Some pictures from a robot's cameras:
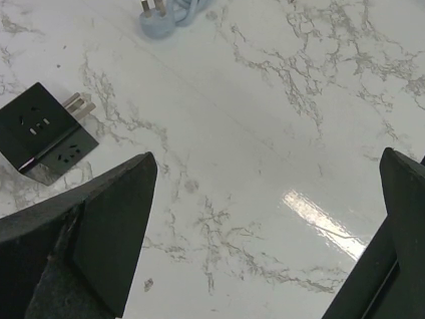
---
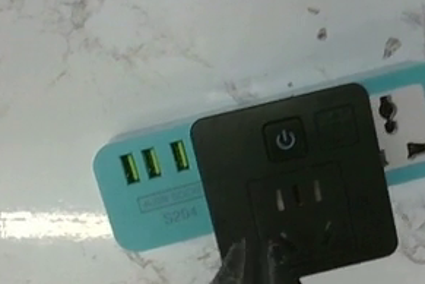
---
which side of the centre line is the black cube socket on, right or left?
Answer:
right
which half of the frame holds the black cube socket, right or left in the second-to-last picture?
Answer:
left
